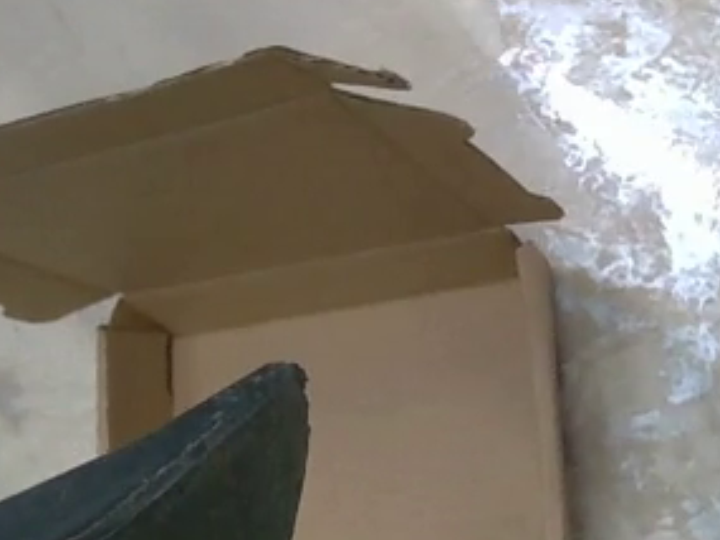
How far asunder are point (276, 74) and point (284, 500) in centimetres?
7.0

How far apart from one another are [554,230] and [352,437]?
83mm

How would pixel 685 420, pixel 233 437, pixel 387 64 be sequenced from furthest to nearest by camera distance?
pixel 387 64 → pixel 685 420 → pixel 233 437

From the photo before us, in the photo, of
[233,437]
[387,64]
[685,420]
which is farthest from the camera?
[387,64]

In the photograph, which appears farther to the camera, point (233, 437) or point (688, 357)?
point (688, 357)

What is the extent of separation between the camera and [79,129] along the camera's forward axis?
0.19 m

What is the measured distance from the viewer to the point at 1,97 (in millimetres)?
389

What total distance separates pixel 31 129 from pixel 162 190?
0.04m

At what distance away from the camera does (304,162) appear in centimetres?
20.7

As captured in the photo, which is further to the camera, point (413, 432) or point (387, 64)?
point (387, 64)

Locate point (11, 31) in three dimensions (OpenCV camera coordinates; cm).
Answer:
(-12.6, -8.8, 39.3)

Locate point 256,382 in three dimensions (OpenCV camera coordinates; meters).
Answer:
(-0.013, 0.015, 0.136)

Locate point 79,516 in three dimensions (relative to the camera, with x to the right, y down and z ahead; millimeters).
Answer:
(-24, 22, 93)

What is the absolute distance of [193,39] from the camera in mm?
348

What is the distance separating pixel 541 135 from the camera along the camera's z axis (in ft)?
0.91

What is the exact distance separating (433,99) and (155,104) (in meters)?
0.13

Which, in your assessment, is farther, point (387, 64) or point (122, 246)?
point (387, 64)

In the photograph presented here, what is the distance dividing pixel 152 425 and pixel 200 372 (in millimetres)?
21

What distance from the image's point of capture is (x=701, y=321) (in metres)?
0.24

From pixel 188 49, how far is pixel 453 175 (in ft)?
0.54

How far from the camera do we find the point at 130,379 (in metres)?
0.32

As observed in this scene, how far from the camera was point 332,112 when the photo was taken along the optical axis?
183mm

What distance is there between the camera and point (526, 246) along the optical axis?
0.27 m
